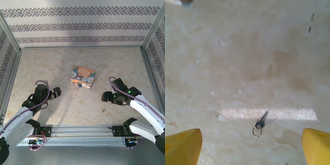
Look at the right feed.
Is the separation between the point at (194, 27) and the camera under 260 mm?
yes
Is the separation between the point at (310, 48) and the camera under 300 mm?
yes
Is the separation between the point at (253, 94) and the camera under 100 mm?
no
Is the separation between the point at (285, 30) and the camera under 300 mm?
yes
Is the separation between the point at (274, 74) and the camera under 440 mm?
yes
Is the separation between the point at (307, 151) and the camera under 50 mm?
no
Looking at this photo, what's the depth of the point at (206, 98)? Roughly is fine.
~221 mm
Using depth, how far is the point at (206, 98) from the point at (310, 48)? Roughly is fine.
~168 mm
